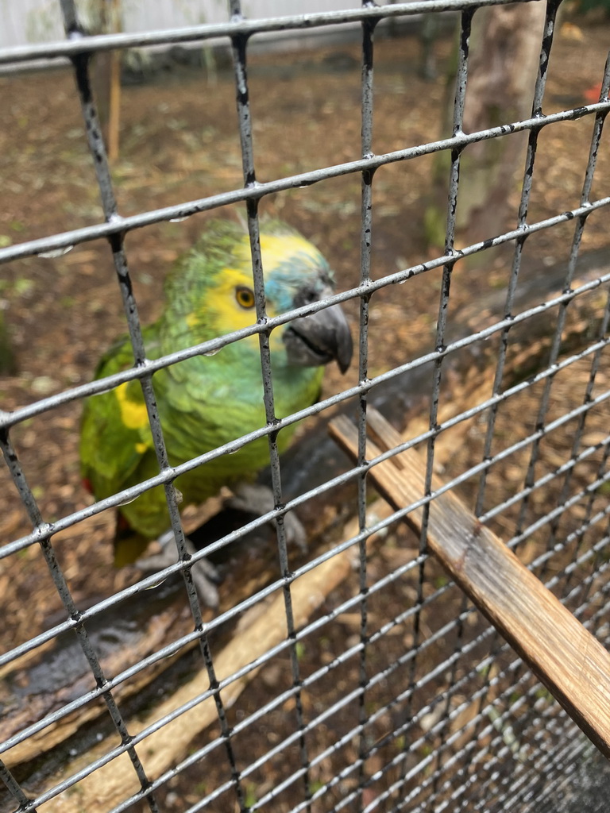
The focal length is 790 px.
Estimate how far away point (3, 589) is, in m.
0.650
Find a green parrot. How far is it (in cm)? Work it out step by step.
Pixel: (211, 379)
Endpoints: (116, 564), (306, 242)
Size in the image = √((306 − 116)² + (564 − 242)²) = 374 px
Actual size ≈ 22.0 cm
Depth = focal length × actual size / size in the image = 790 × 22.0 / 374 = 46.5 cm
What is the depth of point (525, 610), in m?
0.328
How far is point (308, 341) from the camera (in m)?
0.447
